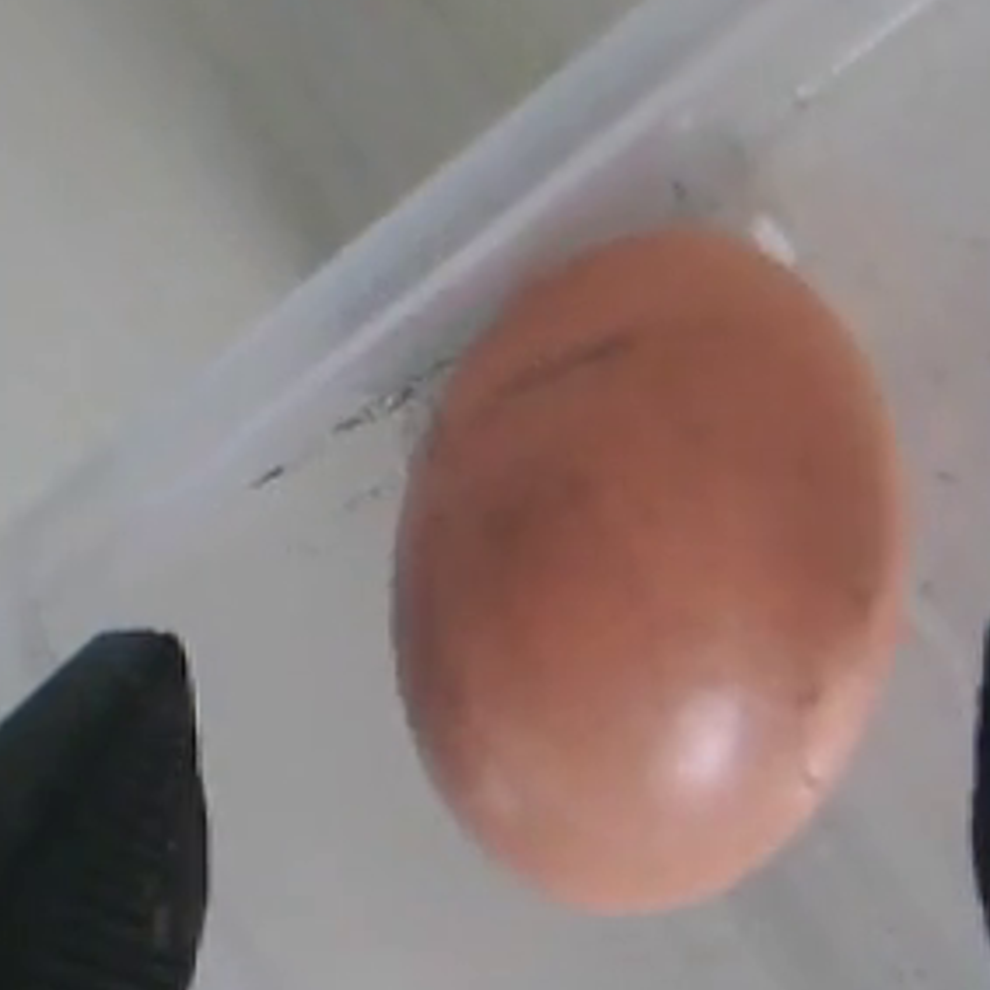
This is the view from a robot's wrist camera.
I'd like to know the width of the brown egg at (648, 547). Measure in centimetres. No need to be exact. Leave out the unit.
4
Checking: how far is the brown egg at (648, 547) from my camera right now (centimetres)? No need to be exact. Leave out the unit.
13
